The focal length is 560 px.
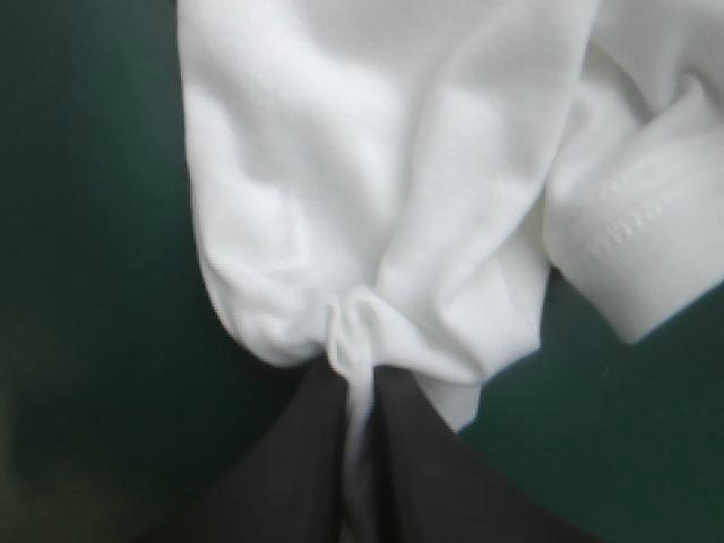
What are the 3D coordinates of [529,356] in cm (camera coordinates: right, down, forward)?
(4.1, 2.7, 13.4)

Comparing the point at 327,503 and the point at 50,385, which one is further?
the point at 50,385

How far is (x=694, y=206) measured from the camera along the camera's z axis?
10.5 centimetres

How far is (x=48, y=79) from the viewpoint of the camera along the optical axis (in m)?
0.113

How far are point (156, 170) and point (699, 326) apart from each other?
0.135 meters

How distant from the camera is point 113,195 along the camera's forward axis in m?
0.116

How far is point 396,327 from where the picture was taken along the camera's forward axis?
11.5cm

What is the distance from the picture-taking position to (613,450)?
138 mm

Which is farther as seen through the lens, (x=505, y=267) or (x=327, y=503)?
(x=505, y=267)

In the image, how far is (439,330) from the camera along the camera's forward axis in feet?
0.380

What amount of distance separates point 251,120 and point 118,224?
35mm

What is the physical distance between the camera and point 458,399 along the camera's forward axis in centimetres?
12.0

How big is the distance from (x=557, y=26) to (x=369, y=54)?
1.45 inches

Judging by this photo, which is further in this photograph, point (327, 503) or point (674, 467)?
point (674, 467)

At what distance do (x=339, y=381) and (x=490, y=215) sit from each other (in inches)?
1.82

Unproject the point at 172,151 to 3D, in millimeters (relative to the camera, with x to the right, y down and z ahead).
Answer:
(-39, -20, 118)

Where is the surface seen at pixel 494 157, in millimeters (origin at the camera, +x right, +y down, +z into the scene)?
(28, -18, 116)

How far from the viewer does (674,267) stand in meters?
0.104

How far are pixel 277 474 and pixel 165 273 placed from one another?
5.9cm

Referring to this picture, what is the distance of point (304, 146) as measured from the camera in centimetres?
11.7

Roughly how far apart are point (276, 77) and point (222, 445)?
0.258ft
